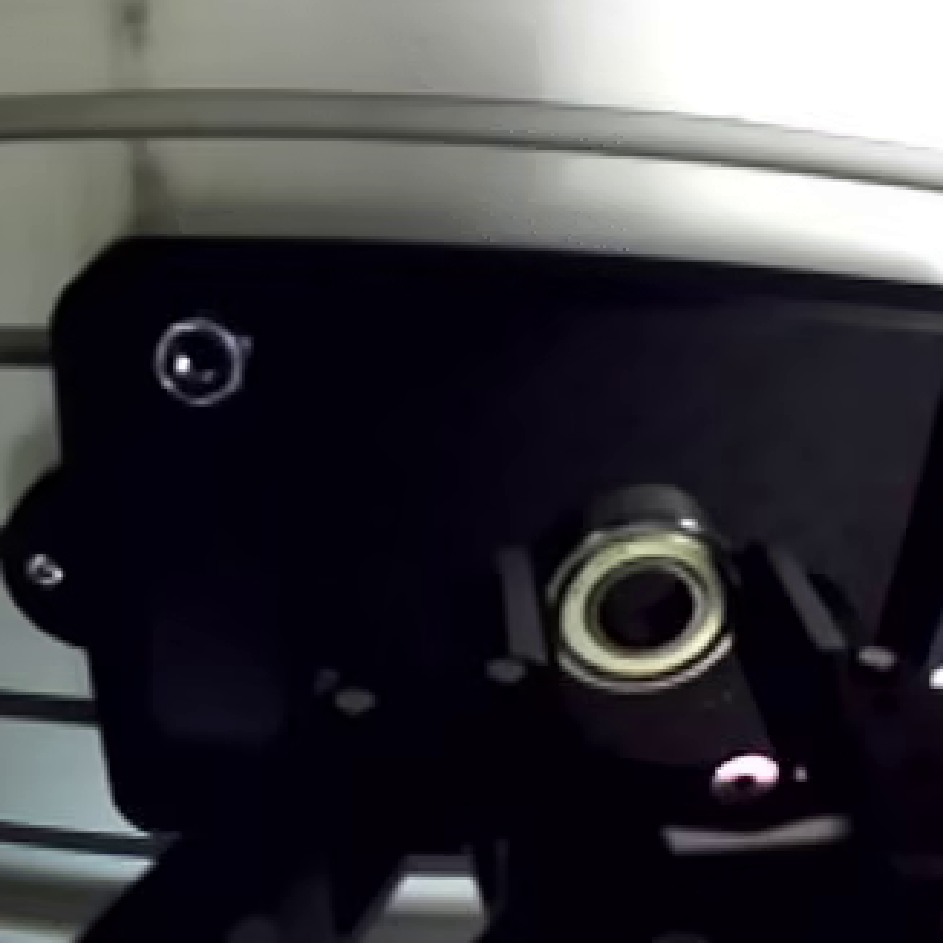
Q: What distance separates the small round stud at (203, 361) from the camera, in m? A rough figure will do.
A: 0.21 m.
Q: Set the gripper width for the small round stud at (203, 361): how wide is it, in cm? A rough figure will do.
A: 2 cm.
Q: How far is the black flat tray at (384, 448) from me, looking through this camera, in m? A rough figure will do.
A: 0.23 m.
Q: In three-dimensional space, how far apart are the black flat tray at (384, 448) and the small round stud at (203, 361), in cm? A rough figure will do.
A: 4 cm.
